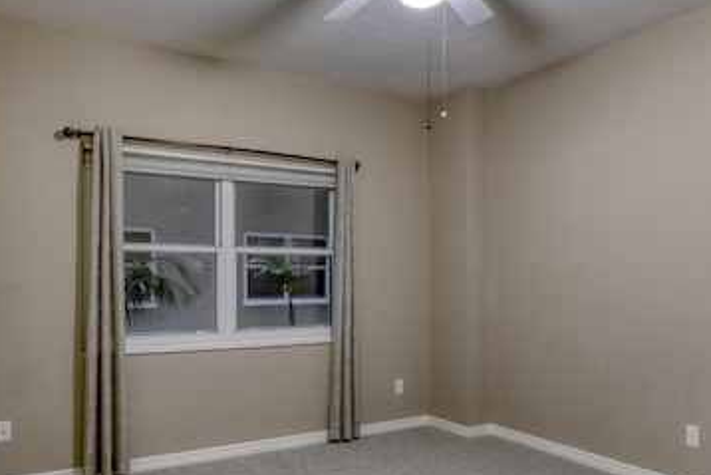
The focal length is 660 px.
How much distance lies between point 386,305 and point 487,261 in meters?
0.83

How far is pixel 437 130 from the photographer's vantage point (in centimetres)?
516

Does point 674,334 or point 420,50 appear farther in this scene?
point 420,50

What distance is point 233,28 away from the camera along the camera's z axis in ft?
12.7

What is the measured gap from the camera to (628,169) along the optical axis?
12.6ft

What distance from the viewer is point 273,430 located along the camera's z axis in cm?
447

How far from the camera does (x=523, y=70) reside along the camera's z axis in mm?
4506

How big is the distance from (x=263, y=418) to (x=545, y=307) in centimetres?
205

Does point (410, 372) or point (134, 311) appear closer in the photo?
point (134, 311)

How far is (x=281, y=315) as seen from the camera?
189 inches

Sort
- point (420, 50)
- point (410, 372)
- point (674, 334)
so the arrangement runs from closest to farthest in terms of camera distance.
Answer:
point (674, 334) → point (420, 50) → point (410, 372)

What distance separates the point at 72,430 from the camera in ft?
12.6

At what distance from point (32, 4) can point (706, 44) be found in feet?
11.6

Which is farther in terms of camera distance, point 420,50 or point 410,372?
point 410,372

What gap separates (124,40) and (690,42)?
128 inches

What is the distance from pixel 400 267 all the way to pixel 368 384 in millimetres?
921

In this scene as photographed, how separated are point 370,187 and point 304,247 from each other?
67 cm

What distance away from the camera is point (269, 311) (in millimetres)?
4729

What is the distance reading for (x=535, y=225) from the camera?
4.46 meters

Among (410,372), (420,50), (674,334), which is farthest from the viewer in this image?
(410,372)

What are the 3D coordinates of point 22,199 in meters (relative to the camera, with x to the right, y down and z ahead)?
(-1.84, -0.20, 3.78)

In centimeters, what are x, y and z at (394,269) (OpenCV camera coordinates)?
(30, 25, 502)

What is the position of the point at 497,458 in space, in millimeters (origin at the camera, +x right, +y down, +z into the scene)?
(923, 1430, 4152)
